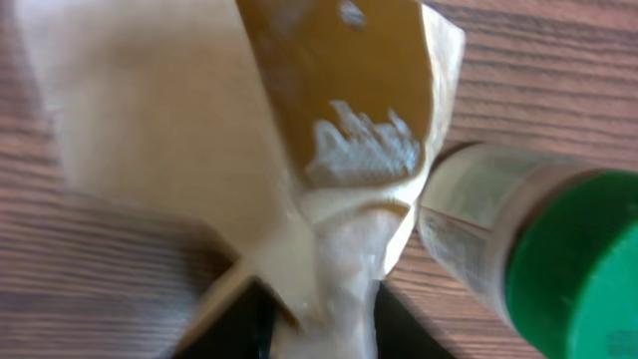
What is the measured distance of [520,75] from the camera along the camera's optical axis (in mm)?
155

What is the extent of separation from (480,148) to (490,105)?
0.024m

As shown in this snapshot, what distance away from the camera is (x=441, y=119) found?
5.95 inches

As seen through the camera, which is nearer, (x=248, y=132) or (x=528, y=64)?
(x=248, y=132)

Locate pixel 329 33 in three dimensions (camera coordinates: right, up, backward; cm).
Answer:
(0.3, 5.6, -12.3)

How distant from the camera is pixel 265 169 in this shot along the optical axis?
13.3 centimetres

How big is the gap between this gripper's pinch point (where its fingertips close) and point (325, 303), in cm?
1.2

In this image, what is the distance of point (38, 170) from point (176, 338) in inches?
3.71

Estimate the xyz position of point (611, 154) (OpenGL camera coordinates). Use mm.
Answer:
(162, 14, -178)

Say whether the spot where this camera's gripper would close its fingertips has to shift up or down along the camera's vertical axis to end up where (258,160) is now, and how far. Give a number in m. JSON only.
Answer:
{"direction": "up", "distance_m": 0.042}

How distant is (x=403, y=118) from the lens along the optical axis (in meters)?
0.136

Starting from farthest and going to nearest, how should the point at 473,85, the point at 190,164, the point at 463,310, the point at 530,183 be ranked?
the point at 463,310 > the point at 473,85 > the point at 190,164 > the point at 530,183

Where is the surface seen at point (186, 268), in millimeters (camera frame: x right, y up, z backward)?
(-61, -40, -146)

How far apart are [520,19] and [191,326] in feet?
0.690

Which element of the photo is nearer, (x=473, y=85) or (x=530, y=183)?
(x=530, y=183)

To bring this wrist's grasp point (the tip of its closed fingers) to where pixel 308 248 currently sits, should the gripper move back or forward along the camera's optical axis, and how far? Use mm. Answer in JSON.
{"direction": "forward", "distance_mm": 27}

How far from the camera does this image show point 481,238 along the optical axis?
0.375 ft

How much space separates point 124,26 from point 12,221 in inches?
3.50

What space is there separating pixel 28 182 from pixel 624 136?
287 millimetres

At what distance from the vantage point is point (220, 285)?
14.8 centimetres

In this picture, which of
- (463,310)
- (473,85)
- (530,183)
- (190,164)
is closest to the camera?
(530,183)

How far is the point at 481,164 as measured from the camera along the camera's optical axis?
0.134 metres

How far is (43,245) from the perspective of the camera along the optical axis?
0.131m

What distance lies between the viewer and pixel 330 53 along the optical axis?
4.92 inches

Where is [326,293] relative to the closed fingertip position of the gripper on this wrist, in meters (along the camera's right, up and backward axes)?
(0.003, -0.004, -0.012)

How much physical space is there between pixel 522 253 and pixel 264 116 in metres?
0.101

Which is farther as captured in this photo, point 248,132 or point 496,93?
point 496,93
